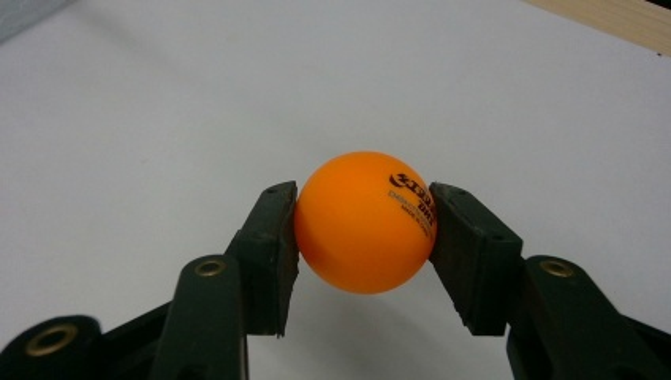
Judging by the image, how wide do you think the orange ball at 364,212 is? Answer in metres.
Roughly 0.036 m.

